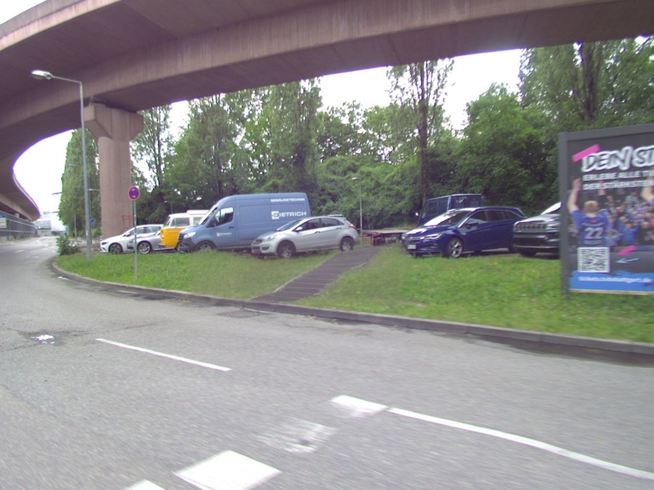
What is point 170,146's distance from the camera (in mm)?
55888

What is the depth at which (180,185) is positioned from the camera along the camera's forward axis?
4746 centimetres

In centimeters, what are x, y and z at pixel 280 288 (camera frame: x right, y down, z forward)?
(-107, 98, 1087)

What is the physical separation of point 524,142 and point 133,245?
25027mm

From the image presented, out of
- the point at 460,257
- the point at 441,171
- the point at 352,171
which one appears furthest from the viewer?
the point at 352,171

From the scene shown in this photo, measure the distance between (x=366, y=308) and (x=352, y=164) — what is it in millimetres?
37302

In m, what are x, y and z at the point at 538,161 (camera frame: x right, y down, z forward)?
(15.06, -5.82, 35.52)

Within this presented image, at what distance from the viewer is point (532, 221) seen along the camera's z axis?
1331cm

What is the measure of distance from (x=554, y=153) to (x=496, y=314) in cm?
2657

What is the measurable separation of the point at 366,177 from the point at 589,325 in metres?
36.2

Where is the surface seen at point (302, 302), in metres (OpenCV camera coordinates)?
(-0.53, 1.17, 9.90)

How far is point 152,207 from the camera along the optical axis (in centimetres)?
5660

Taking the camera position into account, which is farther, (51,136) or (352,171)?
(352,171)

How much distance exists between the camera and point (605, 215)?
27.6 ft

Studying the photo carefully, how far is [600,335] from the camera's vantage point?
6.70 m

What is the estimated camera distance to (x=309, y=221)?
18.7 metres

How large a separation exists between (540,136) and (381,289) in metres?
28.0

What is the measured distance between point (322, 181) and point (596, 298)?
3357 cm

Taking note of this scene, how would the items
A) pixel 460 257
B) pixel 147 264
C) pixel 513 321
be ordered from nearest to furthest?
pixel 513 321
pixel 460 257
pixel 147 264

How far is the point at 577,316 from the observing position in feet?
24.8

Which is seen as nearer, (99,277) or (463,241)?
(463,241)

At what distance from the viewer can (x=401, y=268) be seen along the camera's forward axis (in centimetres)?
1202

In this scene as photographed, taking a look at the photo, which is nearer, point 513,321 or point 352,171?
point 513,321
